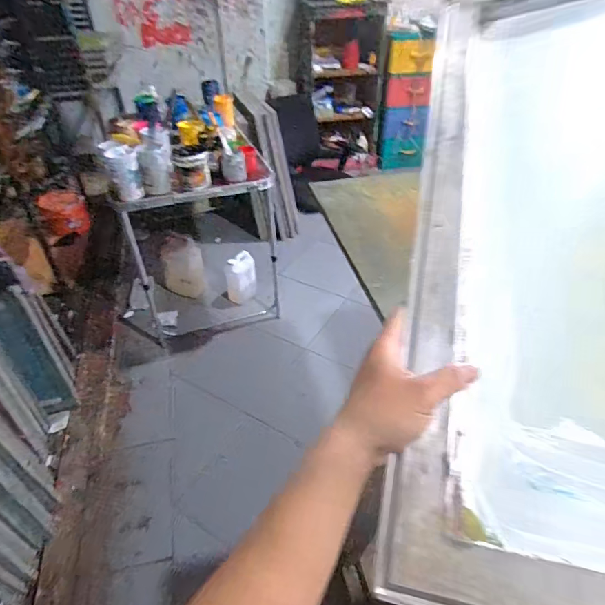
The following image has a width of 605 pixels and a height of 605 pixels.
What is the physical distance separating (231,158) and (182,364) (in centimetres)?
89.1

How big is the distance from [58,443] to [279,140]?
5.588 ft

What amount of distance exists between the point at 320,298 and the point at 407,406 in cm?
169.6

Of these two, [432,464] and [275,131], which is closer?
[432,464]

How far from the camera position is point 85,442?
143.9cm

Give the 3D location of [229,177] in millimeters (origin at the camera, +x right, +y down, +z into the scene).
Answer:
(-272, -463, 1619)

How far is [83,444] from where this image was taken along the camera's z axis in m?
1.42

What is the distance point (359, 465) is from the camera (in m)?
0.28

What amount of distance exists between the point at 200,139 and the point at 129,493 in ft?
4.06

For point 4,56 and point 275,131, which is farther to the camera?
point 275,131

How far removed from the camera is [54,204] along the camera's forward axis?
2.42 meters

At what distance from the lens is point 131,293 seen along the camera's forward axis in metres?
2.17

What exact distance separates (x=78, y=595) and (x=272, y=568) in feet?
3.79

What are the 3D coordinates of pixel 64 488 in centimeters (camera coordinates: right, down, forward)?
(-71.9, 56.3, 132.1)

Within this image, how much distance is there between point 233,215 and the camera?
267.9cm

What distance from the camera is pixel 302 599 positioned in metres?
0.27

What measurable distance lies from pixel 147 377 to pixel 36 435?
1.580 ft

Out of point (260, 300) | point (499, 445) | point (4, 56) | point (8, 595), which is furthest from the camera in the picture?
point (260, 300)

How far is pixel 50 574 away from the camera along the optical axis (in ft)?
3.77

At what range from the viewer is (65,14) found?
227.6 centimetres

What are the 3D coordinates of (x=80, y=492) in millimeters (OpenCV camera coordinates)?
(-682, 583, 1342)

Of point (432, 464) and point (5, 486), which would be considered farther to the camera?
point (5, 486)

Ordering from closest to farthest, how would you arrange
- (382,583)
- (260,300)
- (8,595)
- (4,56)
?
(382,583)
(8,595)
(4,56)
(260,300)
